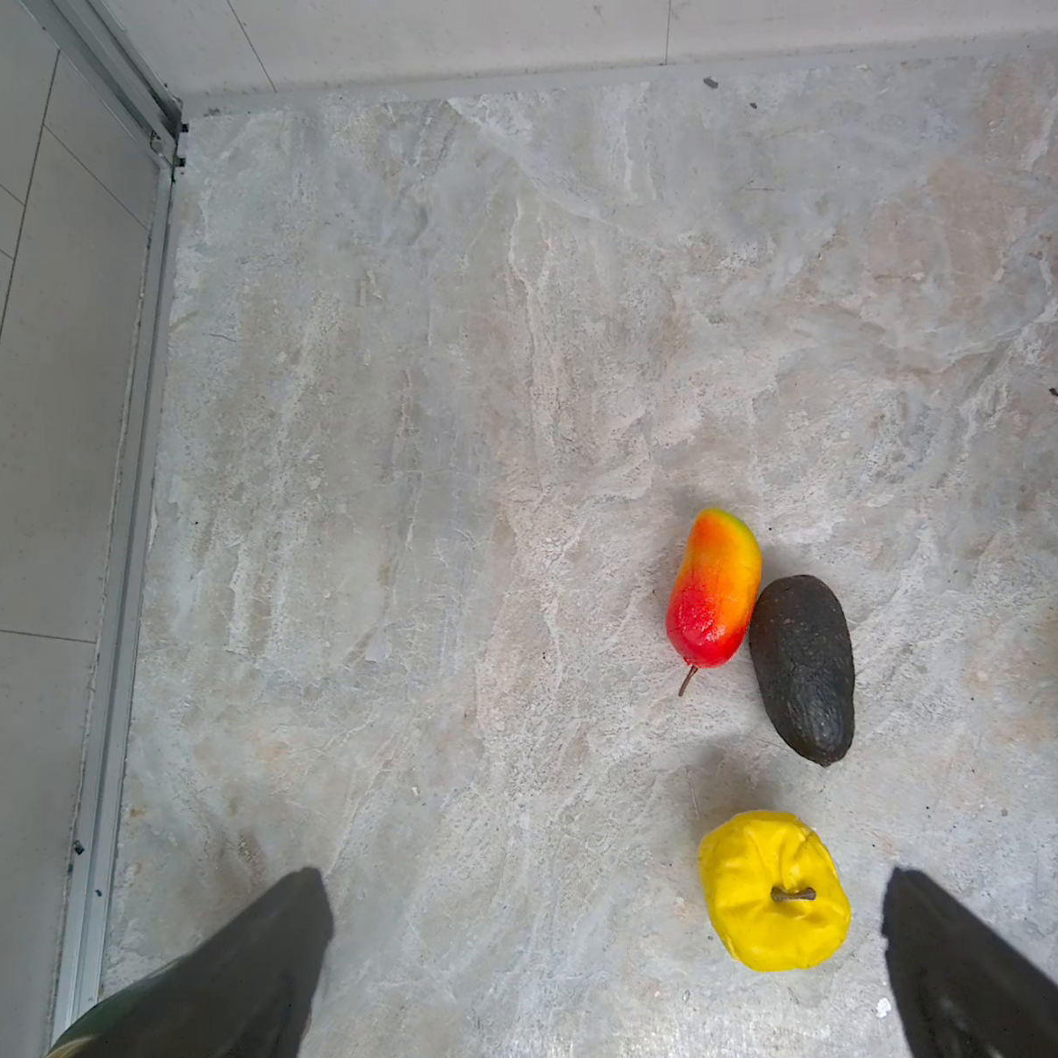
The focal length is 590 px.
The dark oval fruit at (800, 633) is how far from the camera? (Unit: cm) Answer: Close to 30.9 cm.
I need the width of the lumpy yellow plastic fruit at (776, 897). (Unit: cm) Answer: Around 6.1 cm across.
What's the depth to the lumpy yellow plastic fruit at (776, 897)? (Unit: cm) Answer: I'd say 26.6 cm.
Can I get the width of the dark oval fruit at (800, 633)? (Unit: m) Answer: Around 0.049 m, I'd say.
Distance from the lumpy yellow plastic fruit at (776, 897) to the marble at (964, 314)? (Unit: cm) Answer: It comes to 34.9 cm.
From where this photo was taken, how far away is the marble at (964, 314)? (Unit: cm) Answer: It's about 38.7 cm away.
